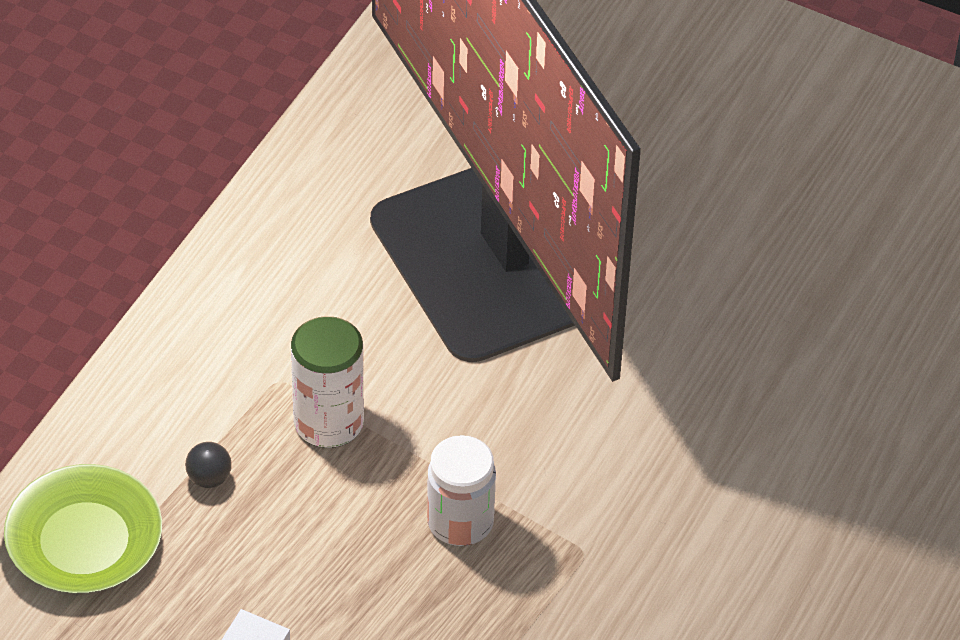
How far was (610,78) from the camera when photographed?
3375mm

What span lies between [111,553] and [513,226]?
487mm

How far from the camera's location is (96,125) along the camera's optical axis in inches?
173.51

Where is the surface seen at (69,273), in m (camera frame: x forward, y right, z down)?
(4.245, -0.530, -0.060)

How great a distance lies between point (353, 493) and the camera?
303.9cm

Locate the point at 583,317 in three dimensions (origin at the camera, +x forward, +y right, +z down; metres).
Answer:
(3.003, 0.095, -0.002)

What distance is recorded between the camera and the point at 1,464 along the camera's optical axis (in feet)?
13.29

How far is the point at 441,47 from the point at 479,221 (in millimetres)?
208

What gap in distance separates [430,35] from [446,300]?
10.09 inches

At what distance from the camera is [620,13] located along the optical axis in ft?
11.27

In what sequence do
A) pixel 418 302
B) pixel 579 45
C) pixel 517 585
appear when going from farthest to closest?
1. pixel 579 45
2. pixel 418 302
3. pixel 517 585

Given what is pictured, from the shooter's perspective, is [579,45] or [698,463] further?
[579,45]

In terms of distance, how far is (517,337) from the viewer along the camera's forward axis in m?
3.15

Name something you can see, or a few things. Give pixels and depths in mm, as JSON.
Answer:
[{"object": "jar", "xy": [461, 491], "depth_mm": 2935}, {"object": "plate", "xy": [82, 528], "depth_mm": 3002}]

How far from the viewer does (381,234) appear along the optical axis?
322.4 centimetres

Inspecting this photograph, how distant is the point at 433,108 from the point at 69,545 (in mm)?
565

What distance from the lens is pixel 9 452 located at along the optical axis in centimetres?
406.3

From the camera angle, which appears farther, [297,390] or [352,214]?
[352,214]
